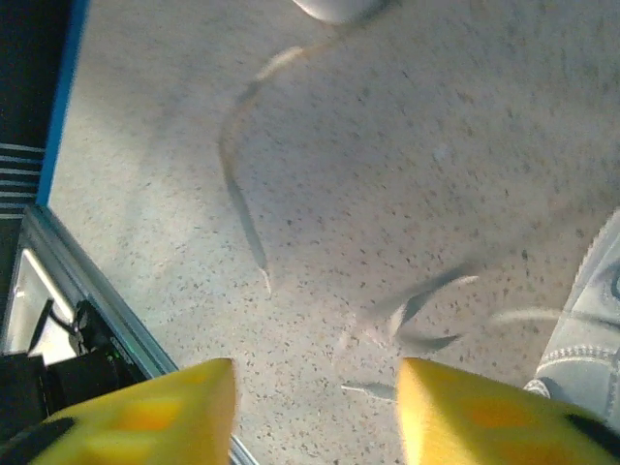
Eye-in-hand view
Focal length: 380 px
[request] I want to know how far point [604, 384] is from point [431, 338].
A: 40.1 cm B: 10.9 cm C: 20.9 cm D: 5.7 cm
[reply] B
[request] Answer this for the image: point [576, 104] closer to the camera than point [177, 169]?
A: Yes B: No
[reply] A
[request] Please tell me whether point [431, 338] or point [604, 384] is farther from the camera.
A: point [604, 384] B: point [431, 338]
[reply] B
[request] Determine whether point [292, 190] is positioned at a distance of less than 20 cm from the camera.
A: Yes B: No
[reply] B
[request] Give me the depth of point [339, 364].
A: 6.9 cm B: 3.6 cm C: 13.5 cm D: 26.4 cm
[reply] D
